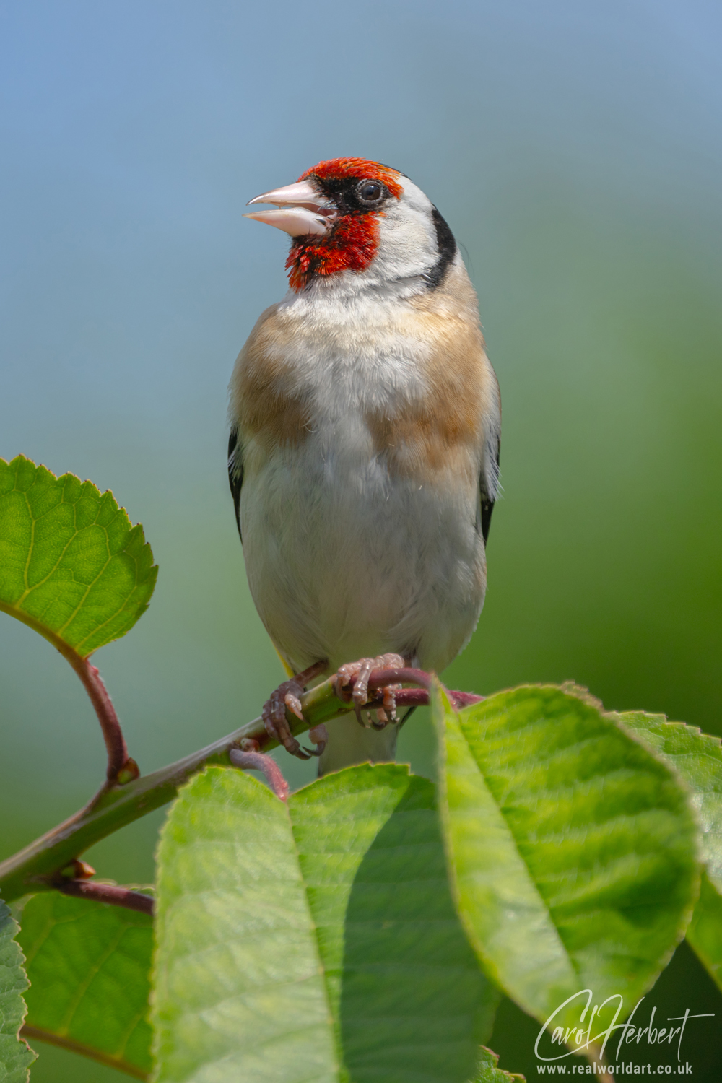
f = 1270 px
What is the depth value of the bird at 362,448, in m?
The depth is 0.201 m.
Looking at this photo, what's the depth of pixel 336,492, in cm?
20.2 cm or so.
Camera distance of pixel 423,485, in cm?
It's roughly 20.3 cm from the lens.
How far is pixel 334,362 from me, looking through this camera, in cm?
The camera is 20.7 cm from pixel 334,362.
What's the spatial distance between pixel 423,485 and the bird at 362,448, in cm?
I get 1.1 cm.
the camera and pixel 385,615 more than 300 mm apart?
No
